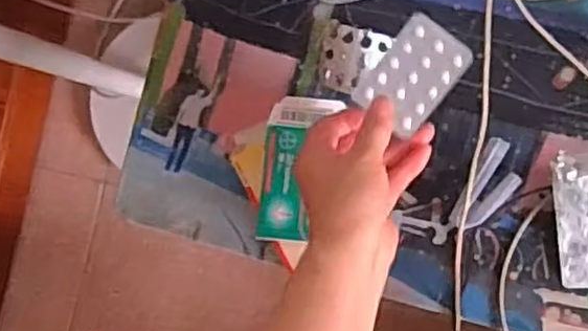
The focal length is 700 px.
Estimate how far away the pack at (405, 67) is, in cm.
52.9
